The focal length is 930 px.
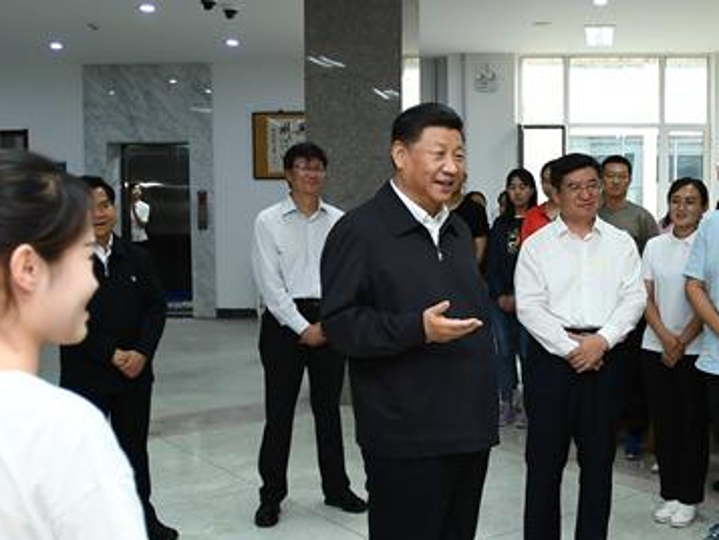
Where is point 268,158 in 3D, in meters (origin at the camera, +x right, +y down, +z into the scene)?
(-1.12, -1.47, 12.56)

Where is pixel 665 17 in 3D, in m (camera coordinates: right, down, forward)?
(3.17, -2.62, 9.24)

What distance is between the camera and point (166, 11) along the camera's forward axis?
9.51 metres

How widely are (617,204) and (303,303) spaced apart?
7.04 feet

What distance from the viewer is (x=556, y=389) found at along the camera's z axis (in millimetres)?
3403

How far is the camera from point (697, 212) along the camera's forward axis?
15.1 feet

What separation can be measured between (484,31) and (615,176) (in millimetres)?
5182

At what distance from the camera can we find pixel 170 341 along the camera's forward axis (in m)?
10.9

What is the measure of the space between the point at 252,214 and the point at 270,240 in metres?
7.89

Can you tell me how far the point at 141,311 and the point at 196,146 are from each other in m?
8.78

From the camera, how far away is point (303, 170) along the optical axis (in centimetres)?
478

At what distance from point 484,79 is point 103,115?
5.11m

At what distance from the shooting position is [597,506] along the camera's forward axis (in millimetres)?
3517

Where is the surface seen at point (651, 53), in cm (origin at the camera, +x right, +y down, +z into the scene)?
(382, -283, 1168)

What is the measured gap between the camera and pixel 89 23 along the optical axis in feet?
33.7

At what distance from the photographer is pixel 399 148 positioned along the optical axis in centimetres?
264

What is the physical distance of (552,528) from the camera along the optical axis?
3.50m
